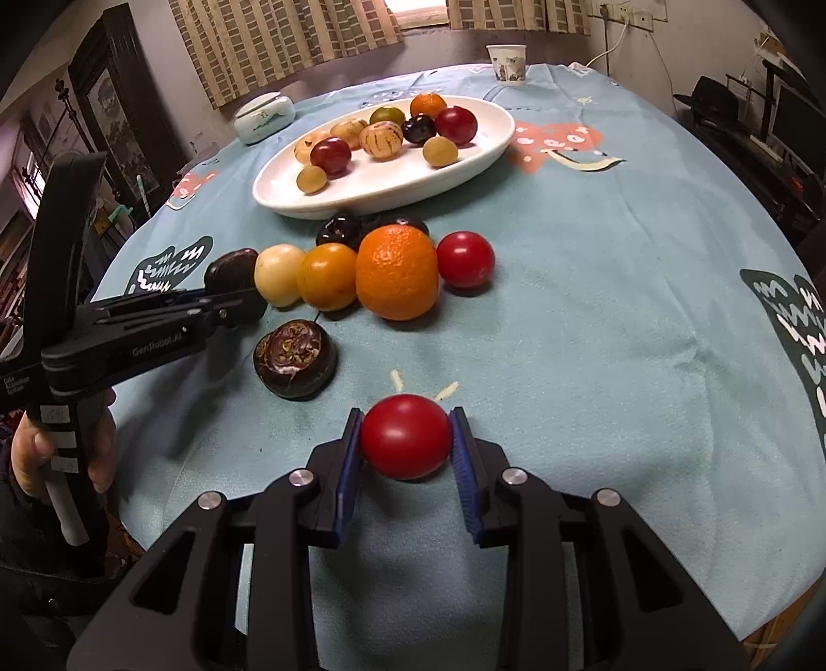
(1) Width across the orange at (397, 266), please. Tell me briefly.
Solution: Just about 38mm.
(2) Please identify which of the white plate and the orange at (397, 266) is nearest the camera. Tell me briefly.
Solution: The orange is closer.
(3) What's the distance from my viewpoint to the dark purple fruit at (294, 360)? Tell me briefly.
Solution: That's 140mm.
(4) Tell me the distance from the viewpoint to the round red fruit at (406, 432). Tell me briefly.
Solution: About 100mm.
